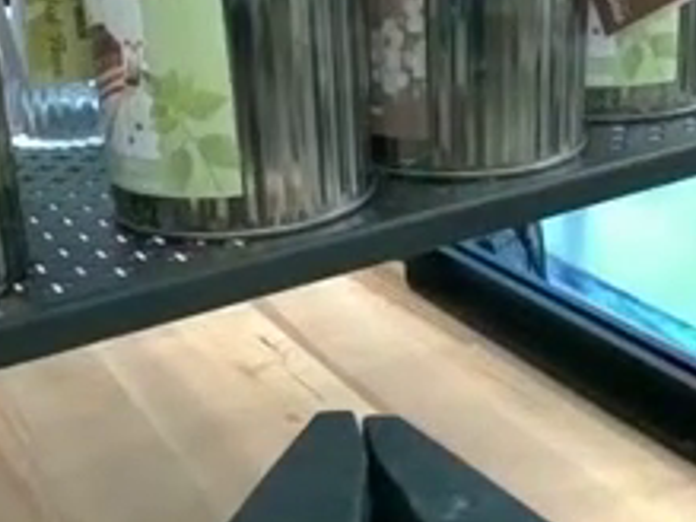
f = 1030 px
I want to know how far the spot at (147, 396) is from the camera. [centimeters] Approximately 46.5 cm.
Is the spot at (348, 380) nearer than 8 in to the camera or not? Nope.
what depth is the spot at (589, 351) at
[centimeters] Approximately 46.2 cm.
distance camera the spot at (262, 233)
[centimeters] Approximately 26.7 cm.
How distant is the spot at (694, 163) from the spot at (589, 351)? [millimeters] Approximately 151 mm.
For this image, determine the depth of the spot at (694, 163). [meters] Approximately 0.329 m.
